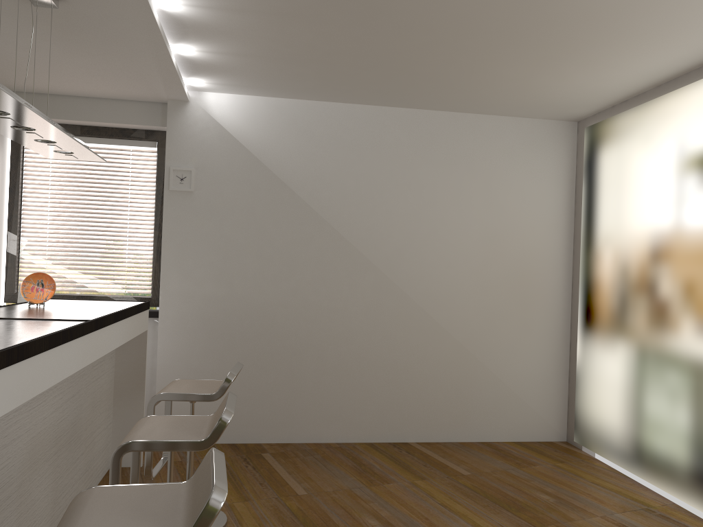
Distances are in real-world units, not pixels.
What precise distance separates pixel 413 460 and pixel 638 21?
3225mm

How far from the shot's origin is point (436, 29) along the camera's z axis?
337 centimetres

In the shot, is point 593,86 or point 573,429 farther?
point 573,429

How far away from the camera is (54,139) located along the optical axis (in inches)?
117

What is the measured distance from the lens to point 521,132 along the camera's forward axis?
5.17 metres

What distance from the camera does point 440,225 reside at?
506 cm

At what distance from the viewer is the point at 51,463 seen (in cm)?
290

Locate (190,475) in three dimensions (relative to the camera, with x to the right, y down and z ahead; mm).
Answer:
(-870, 1148, 3289)

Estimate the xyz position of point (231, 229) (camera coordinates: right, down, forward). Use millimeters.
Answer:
(-949, -268, 4795)

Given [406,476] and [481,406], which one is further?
[481,406]

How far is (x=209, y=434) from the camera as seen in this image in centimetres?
230

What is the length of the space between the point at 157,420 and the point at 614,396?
3.41 m

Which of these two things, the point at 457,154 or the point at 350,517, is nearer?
the point at 350,517

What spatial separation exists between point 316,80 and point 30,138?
2045 millimetres

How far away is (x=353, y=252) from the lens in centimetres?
494

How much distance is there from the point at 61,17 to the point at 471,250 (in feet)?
11.1

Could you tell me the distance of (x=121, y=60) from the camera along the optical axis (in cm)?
382

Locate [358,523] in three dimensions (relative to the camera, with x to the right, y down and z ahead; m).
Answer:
(0.04, 1.44, 3.37)

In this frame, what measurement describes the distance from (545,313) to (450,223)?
114cm

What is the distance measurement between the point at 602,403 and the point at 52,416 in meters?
3.81

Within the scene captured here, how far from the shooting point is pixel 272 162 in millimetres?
4847

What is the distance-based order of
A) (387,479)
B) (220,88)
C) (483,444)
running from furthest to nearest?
(483,444)
(220,88)
(387,479)

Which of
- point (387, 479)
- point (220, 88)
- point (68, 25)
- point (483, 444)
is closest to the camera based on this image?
point (68, 25)
